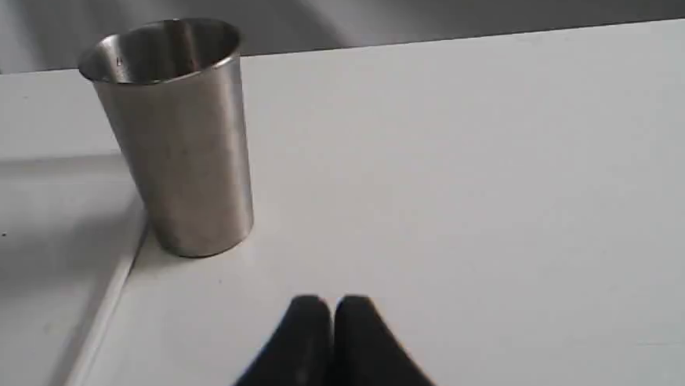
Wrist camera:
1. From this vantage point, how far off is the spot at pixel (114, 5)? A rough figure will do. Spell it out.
one hundred one centimetres
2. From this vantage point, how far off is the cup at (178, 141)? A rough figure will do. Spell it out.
thirty-seven centimetres
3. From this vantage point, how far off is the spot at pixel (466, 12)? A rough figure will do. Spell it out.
one hundred thirteen centimetres
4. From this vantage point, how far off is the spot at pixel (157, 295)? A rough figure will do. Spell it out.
thirty-nine centimetres
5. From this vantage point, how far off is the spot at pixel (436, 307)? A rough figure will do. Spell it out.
thirty-seven centimetres
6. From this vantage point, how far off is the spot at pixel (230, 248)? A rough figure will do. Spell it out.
forty-two centimetres
